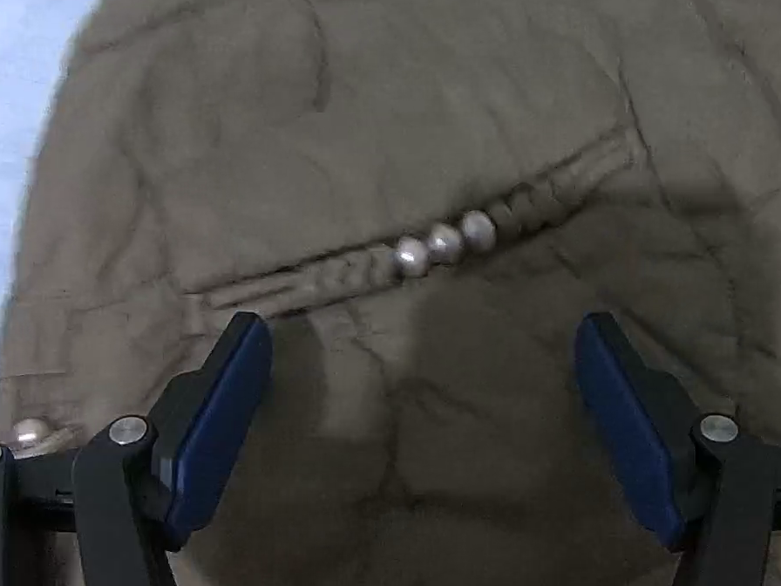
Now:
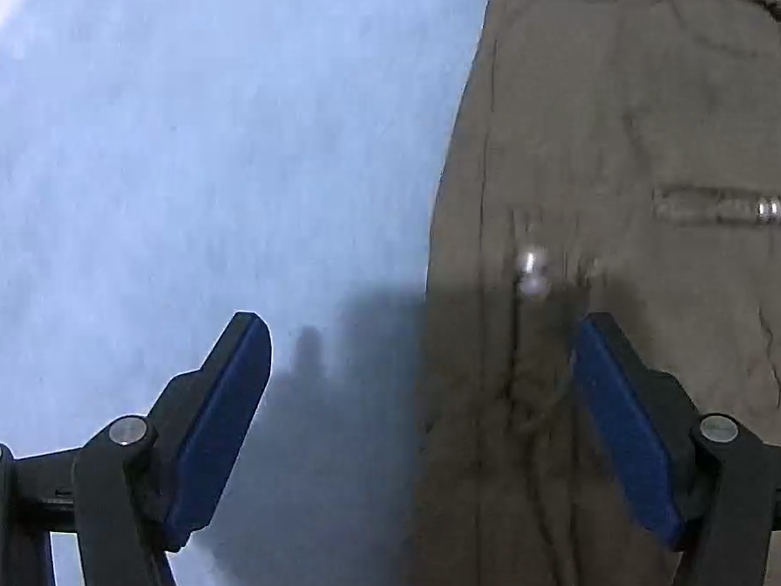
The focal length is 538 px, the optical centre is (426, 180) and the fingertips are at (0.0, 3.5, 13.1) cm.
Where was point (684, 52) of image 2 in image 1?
[275, 36]
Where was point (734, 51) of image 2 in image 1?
out of view
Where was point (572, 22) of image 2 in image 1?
[110, 74]
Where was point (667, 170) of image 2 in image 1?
[196, 261]
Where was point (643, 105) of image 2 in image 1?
[179, 161]
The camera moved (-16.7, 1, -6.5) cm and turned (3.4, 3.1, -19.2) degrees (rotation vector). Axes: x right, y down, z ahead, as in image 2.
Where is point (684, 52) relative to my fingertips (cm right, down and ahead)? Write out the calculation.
In image 1: (275, 36)
Lens distortion: too large to triangulate
Depth ≈ 23.1 cm
Right of the camera ≈ 12.4 cm
Down from the camera ≈ -6.1 cm
Offset = (right, down, depth) − fingertips = (12.4, -6.1, 23.1) − (0.0, 3.5, 13.1) = (12.4, -9.6, 10.0) cm
Would closing now pinch that exact spot? no
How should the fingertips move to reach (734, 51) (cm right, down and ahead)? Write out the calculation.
In image 1: out of view, so can't triangulate
Depth ≈ 24.6 cm
Right of the camera ≈ 16.4 cm
Down from the camera ≈ -6.8 cm
Offset = (right, down, depth) − fingertips = (16.4, -6.8, 24.6) − (0.0, 3.5, 13.1) = (16.4, -10.3, 11.5) cm
Would closing now pinch that exact spot? no
